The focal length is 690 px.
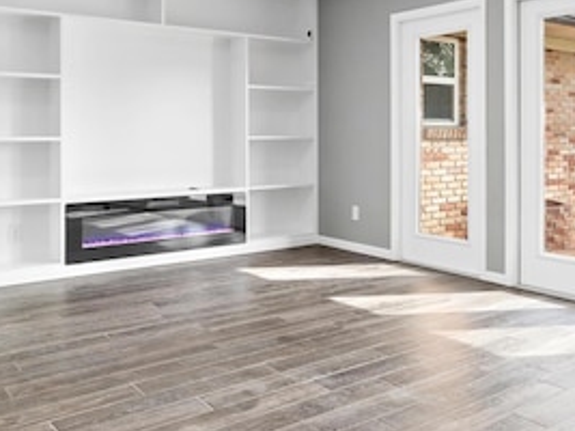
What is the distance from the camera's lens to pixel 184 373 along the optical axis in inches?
133

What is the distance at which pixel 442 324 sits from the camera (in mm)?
3981

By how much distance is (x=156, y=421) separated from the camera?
286 centimetres

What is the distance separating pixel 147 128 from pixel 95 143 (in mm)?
451

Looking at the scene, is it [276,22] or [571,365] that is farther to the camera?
[276,22]

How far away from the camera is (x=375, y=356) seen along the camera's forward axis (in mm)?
3482

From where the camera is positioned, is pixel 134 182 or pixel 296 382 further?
pixel 134 182

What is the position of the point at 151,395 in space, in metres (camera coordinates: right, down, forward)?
(-0.56, 0.75, 3.12)

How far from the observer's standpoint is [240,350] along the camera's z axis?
3.68m

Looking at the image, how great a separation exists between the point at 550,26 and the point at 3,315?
13.0 feet

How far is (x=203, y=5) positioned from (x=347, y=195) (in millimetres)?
2175

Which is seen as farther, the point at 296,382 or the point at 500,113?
the point at 500,113

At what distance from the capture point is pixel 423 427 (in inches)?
105

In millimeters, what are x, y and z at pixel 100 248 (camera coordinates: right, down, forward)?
(-1456, 238, 5726)

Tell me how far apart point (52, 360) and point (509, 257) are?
3.00 meters

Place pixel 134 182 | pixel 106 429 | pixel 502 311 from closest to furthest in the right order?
1. pixel 106 429
2. pixel 502 311
3. pixel 134 182

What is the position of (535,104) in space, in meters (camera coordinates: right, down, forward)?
(1.73, -0.77, 4.55)

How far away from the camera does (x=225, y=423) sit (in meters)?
2.80

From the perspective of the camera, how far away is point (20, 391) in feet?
10.6

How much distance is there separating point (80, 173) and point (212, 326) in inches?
88.6

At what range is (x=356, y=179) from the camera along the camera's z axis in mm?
6242

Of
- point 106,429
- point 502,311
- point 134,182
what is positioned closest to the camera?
point 106,429

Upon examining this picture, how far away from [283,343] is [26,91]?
3.11 metres
